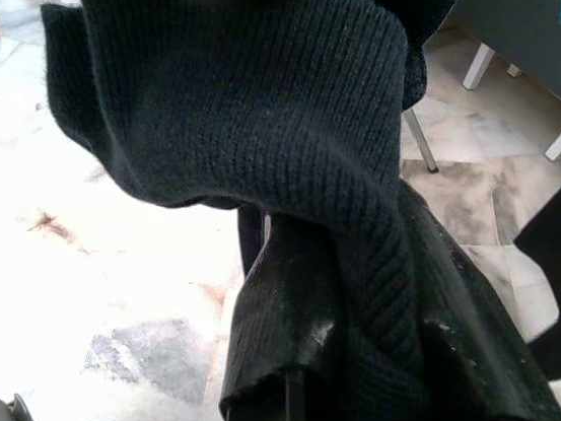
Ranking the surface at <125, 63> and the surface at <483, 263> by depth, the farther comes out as the surface at <483, 263>.
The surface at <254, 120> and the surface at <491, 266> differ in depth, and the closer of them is the surface at <254, 120>.
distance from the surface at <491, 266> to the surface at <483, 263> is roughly 19 mm
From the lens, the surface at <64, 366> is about 771 mm away.
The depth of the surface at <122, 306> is 850 mm.
